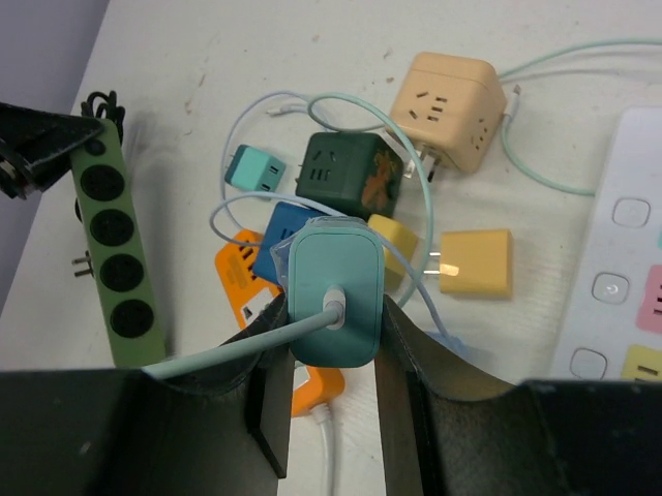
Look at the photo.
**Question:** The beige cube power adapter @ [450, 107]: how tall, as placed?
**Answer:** 5.9 cm

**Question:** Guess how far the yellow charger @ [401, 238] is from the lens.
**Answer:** 27.7 cm

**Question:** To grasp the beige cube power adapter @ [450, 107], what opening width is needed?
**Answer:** 7.1 cm

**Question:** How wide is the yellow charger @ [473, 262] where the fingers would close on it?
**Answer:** 4.3 cm

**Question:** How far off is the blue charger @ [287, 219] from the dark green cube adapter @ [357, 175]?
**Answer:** 6.1 cm

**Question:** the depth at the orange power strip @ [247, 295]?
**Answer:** 33.6 cm

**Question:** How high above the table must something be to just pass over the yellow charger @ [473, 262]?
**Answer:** 2.7 cm

